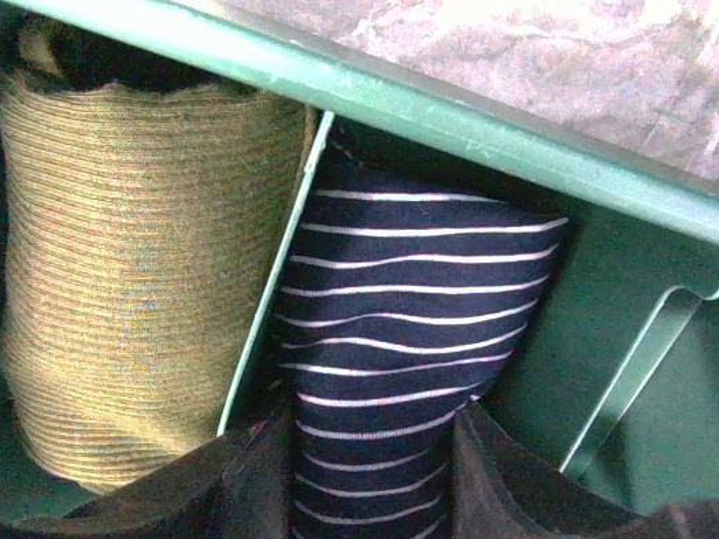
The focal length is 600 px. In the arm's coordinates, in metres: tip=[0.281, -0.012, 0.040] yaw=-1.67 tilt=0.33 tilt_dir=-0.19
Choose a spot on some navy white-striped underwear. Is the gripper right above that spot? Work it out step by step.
Navy white-striped underwear: at (417, 274)
Where the gripper would land: (374, 400)
Error right in the image: about 0.009 m
Error up in the image: about 0.044 m
Image right, in the arm's axes = (cos(yaw), sin(yaw)) = (cos(-1.67), sin(-1.67)) = (-0.099, -0.995)
Image up, in the arm's axes = (-sin(yaw), cos(yaw)) = (0.995, -0.099)
Move = error right * image right + error up * image up = 0.009 * (-0.099, -0.995) + 0.044 * (0.995, -0.099) = (0.043, -0.013) m
Goal = tip + move = (0.281, -0.012) + (0.043, -0.013) = (0.324, -0.025) m
Distance to move = sqrt(0.043^2 + (-0.013)^2) = 0.045 m
Lined up (within 0.02 m)? 0.045 >= 0.02, so no
